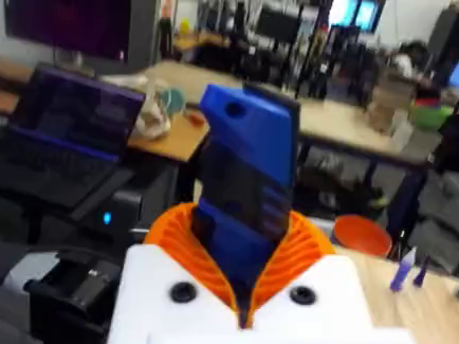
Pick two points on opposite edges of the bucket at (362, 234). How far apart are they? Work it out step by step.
Real size ≈ 15.1 cm
Opposite edges: (333, 225), (392, 244)
Apparent size = √((392 - 333)² + (244 - 225)²) = 62 px
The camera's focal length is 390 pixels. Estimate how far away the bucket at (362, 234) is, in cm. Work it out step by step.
Depth = focal length · real size / apparent size = 390 · 15.1 / 62 = 95.0 cm
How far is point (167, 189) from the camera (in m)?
1.582
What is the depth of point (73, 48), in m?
1.765
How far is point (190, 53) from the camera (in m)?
3.711
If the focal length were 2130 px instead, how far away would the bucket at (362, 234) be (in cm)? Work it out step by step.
Depth = focal length · real size / apparent size = 2130 · 15.1 / 62 = 518.8 cm
